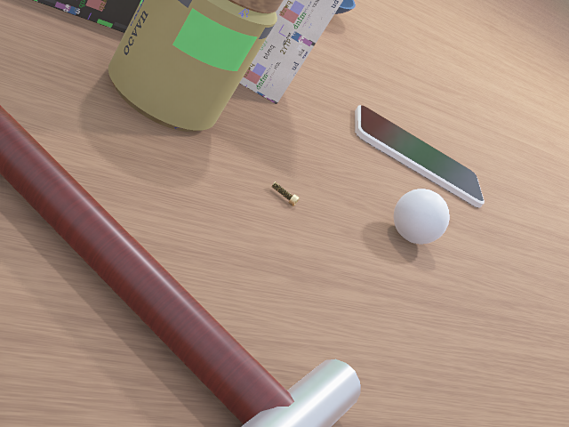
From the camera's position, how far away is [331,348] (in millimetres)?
464

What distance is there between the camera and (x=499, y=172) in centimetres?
90.4

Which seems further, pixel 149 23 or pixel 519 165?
pixel 519 165

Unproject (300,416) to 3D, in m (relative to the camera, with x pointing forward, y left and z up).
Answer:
(0.361, -0.007, -0.091)

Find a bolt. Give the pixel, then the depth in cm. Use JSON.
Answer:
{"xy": [286, 194], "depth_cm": 57.1}

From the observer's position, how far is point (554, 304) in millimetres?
694

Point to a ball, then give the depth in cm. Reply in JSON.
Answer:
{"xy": [421, 216], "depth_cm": 60.6}

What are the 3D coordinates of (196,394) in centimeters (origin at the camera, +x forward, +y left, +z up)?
(37.7, 4.1, -8.4)

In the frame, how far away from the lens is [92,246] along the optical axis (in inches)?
15.41

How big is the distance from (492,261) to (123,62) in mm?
354

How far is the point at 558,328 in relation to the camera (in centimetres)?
65.9

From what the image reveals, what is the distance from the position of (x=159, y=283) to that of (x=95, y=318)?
3.4 centimetres

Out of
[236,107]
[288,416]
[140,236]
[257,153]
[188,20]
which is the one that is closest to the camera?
[288,416]

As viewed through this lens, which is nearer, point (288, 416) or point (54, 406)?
point (54, 406)

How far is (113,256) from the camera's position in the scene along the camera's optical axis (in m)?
0.388

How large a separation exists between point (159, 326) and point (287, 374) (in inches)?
3.20

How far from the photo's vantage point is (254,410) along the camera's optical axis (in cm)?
36.3

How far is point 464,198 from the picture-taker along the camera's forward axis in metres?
0.768

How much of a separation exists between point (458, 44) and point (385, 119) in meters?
0.590
